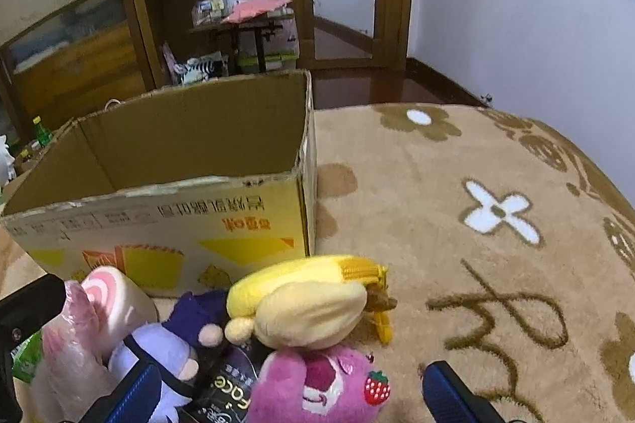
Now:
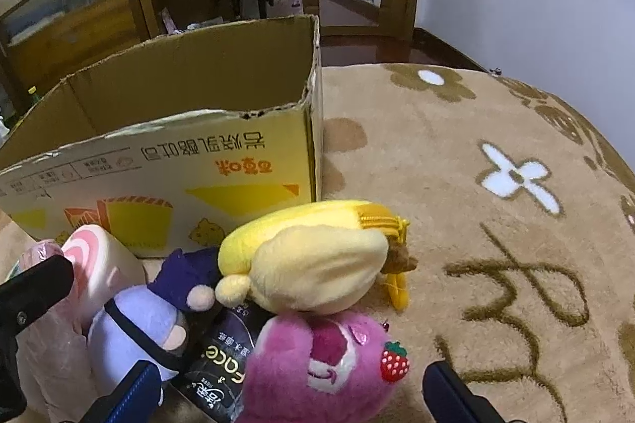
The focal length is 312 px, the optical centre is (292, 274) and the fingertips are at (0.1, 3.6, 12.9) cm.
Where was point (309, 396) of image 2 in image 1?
[304, 416]
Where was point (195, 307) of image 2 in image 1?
[205, 344]
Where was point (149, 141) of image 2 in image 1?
[165, 201]
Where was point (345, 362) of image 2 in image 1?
[334, 389]
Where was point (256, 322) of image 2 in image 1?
[258, 355]
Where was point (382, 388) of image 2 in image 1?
[366, 410]
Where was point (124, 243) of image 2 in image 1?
[138, 284]
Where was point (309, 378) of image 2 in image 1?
[303, 402]
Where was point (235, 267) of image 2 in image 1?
[241, 311]
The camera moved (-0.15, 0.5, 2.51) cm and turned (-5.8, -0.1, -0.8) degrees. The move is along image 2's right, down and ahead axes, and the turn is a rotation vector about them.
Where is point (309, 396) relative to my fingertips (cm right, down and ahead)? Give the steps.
Match in image 1: (304, 416)
Lens distortion: too large to triangulate
Estimated depth: about 10.9 cm
Right of the camera: about 0.6 cm
Down from the camera: about 4.5 cm
Offset = (right, down, depth) - fingertips = (0.6, 4.5, 10.9) - (0.1, 3.6, 12.9) = (0.5, 0.9, -2.0) cm
If I closed now, would that point be between the fingertips? yes
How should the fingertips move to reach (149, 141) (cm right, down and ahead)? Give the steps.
Match in image 1: (165, 201)
Lens distortion: too large to triangulate
Estimated depth: about 11.5 cm
Right of the camera: about -6.1 cm
Down from the camera: about -5.7 cm
Offset = (right, down, depth) - fingertips = (-6.1, -5.7, 11.5) - (0.1, 3.6, 12.9) = (-6.2, -9.3, -1.4) cm
If I closed now, would that point be between the fingertips? no
